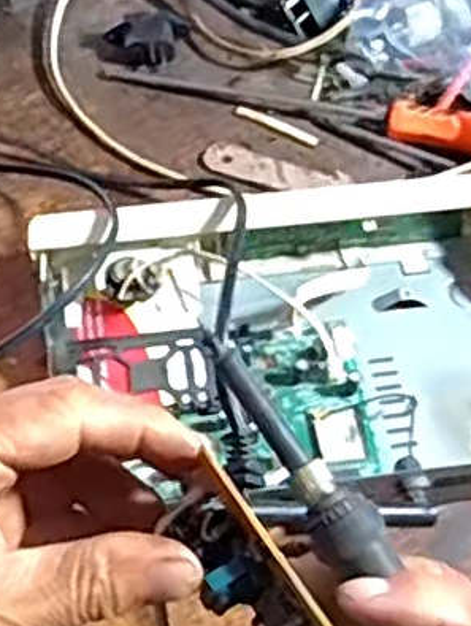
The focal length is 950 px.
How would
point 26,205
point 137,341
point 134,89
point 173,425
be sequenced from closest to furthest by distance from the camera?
point 173,425, point 137,341, point 26,205, point 134,89

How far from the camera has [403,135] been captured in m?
0.49

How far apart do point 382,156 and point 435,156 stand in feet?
0.09

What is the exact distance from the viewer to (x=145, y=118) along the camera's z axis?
50.9cm

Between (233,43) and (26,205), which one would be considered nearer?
(26,205)

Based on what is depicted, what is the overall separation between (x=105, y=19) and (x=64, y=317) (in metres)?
0.22

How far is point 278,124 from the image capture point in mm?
507

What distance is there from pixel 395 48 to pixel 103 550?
33.2 centimetres

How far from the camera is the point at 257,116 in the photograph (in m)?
0.51

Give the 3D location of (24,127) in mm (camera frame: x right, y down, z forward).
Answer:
(-111, -97, 503)

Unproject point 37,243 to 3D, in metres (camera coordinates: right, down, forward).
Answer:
(-0.086, -0.030, 0.413)

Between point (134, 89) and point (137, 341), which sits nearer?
point (137, 341)

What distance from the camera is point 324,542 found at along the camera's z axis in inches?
11.10

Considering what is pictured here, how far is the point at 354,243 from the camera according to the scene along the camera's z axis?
459mm

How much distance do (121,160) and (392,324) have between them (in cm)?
16.4

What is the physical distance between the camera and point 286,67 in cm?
53.5

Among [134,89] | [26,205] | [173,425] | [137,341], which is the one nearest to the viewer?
[173,425]

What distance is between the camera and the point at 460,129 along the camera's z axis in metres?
0.48

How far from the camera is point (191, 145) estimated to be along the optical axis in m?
0.50

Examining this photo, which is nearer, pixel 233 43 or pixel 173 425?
pixel 173 425

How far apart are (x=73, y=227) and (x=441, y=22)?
0.787 feet

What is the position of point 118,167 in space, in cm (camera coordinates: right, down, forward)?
(-6.0, -7.5, 49.0)

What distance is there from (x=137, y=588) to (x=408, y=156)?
0.975ft
